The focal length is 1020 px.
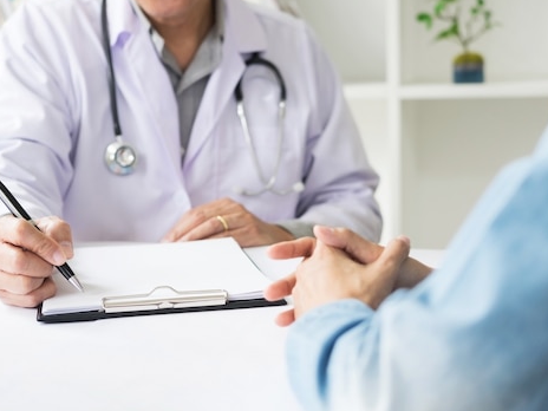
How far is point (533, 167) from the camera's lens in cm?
54

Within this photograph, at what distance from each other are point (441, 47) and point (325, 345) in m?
2.46

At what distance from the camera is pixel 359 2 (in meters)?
3.01

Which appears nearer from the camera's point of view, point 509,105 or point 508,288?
point 508,288

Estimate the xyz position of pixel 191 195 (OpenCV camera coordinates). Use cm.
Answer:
(-15, -2, 182)

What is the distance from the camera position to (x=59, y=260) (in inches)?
46.7

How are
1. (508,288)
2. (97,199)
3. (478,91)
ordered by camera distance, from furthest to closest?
(478,91) > (97,199) > (508,288)

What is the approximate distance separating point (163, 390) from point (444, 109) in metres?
2.29

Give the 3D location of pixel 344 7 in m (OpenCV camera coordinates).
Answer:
(0.21, -0.58, 3.02)

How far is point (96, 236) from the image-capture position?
5.90 ft

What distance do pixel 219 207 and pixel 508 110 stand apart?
1649mm

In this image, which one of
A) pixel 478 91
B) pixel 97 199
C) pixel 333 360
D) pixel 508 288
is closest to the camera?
pixel 508 288

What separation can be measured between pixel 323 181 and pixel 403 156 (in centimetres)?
91

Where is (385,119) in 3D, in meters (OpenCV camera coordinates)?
(0.34, -0.26, 3.10)

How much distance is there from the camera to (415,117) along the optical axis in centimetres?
298

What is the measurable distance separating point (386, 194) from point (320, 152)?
4.09 feet

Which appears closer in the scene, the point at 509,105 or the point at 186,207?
the point at 186,207

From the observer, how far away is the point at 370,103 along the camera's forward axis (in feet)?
10.2

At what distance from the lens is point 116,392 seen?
2.91ft

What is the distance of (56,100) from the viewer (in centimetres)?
173

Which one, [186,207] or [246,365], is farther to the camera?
[186,207]

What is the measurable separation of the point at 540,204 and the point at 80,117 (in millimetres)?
1314

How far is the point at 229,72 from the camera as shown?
1.85 metres
